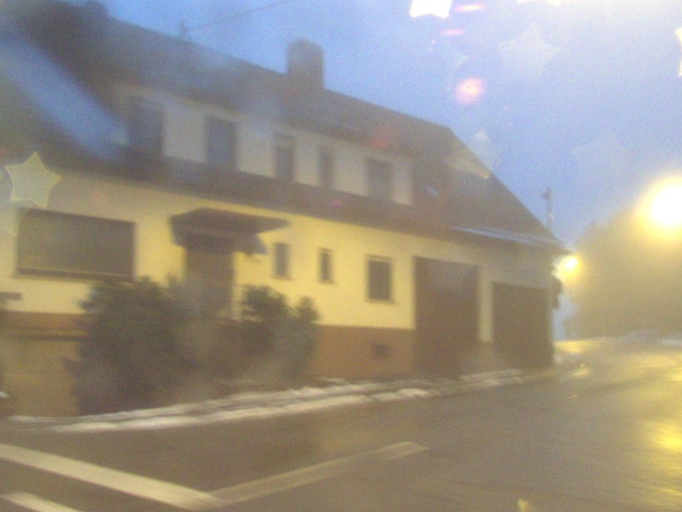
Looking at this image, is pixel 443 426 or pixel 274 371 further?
pixel 274 371

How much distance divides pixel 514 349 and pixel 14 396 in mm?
18518

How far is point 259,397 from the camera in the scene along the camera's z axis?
1423 centimetres

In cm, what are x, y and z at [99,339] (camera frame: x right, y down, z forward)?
(-519, 173, 1482)

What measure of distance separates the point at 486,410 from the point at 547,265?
15771 millimetres

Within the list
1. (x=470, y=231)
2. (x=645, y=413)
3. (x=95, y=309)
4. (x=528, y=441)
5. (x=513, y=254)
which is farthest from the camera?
(x=513, y=254)

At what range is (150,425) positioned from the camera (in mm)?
10638

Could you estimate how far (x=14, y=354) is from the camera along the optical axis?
45.0 ft

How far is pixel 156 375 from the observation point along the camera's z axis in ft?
44.6

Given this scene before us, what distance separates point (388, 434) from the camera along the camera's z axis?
10.2m

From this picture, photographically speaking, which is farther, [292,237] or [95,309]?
[292,237]

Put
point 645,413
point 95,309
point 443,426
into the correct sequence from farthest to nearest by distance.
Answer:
1. point 95,309
2. point 645,413
3. point 443,426

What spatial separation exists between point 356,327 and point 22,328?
969 centimetres

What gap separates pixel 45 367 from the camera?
46.6ft

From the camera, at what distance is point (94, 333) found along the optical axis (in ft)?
48.7

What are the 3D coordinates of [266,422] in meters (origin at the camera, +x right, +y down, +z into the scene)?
(-1.21, 2.65, 11.55)

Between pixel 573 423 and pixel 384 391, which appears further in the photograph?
pixel 384 391

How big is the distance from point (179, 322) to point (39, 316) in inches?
121

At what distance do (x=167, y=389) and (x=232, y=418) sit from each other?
228 centimetres

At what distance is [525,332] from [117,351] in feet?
55.0

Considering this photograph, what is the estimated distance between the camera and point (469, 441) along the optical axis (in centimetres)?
985

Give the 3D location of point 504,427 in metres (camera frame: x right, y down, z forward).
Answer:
(2.36, 2.45, 10.71)

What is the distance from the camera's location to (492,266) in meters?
25.6
